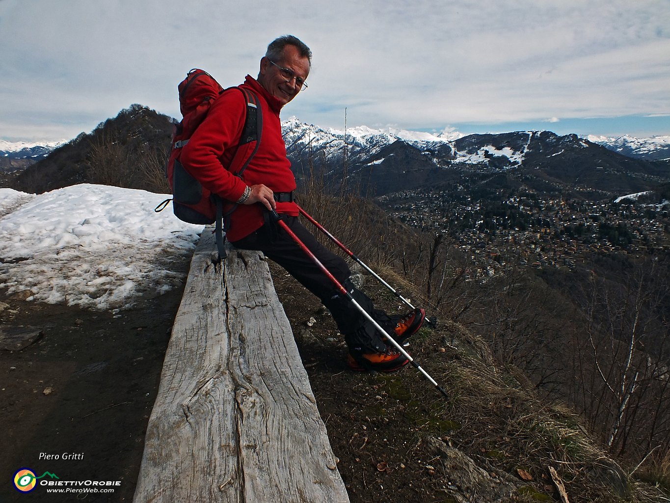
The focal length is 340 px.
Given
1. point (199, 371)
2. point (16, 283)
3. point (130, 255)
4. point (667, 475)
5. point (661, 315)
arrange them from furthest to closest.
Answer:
point (661, 315) → point (130, 255) → point (16, 283) → point (667, 475) → point (199, 371)

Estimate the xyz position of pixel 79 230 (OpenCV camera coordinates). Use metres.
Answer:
(-4.07, -0.34, 5.43)

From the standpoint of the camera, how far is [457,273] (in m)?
13.1

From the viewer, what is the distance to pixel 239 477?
127 centimetres

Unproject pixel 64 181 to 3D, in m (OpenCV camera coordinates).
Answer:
(-31.95, -8.31, 40.19)

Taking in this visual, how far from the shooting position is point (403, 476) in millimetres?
2150

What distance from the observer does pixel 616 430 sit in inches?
332

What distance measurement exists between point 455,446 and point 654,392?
38.2ft

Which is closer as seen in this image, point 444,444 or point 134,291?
point 444,444

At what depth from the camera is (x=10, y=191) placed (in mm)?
10581

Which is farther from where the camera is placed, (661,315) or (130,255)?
(661,315)

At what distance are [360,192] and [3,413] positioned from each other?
6.51 meters

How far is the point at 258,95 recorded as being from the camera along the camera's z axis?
2.82 metres

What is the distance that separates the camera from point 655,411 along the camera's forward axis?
852 cm

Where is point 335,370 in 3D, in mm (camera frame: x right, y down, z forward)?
(10, 1081, 3106)

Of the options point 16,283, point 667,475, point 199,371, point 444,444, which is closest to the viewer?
point 199,371

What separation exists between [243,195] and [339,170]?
16.2 ft

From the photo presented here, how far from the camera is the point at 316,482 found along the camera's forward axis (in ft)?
4.25

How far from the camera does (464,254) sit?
851 inches

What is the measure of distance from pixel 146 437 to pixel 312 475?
26.3 inches

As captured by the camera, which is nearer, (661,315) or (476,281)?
(661,315)

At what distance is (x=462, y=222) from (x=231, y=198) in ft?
207

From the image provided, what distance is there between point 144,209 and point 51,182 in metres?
46.9
